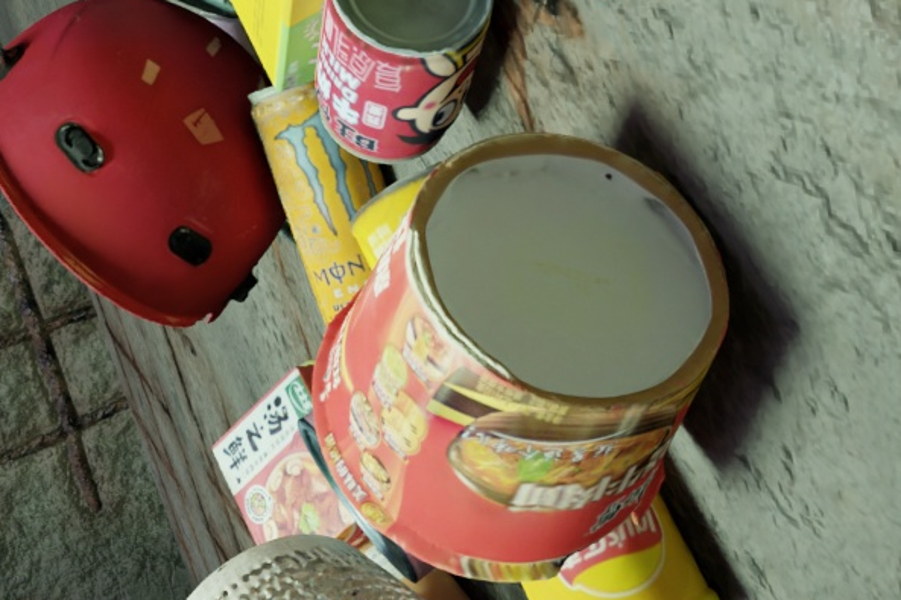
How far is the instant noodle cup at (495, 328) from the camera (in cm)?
49.1
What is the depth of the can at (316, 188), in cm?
76.8
